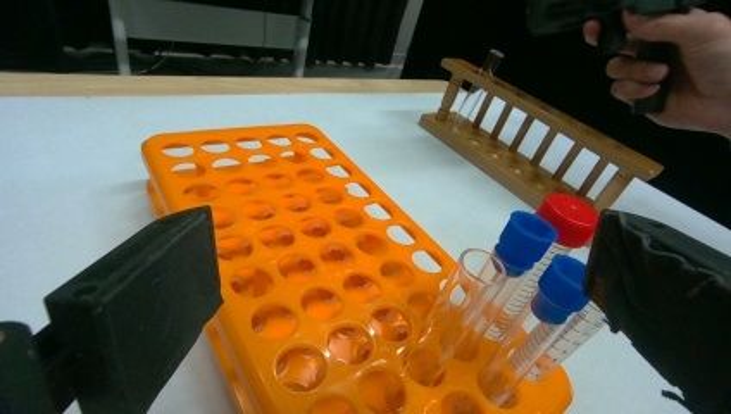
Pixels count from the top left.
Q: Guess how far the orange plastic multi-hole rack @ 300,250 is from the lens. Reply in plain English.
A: Close to 18.5 cm.
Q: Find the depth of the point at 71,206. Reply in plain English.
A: Close to 23.3 cm.
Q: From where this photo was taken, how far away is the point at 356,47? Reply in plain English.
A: It's roughly 251.8 cm from the lens.
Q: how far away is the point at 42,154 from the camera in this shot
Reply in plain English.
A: Maybe 26.4 cm.
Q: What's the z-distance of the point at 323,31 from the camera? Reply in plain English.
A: Its depth is about 230.9 cm.
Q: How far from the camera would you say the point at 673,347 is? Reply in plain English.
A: Approximately 6.5 cm.
